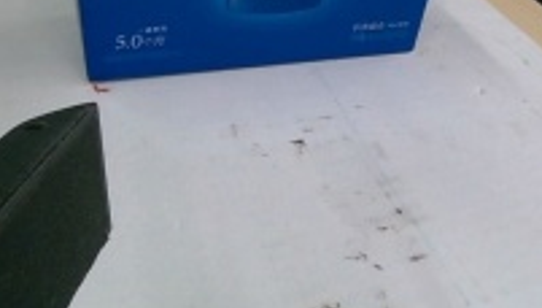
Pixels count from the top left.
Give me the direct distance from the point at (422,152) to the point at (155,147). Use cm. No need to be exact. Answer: approximately 16 cm
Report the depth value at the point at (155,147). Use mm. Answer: approximately 354 mm
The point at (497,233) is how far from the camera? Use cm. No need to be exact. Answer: approximately 32 cm
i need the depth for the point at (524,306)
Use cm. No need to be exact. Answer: approximately 29 cm
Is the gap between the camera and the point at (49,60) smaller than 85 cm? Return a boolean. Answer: true
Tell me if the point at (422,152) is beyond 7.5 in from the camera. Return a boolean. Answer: true
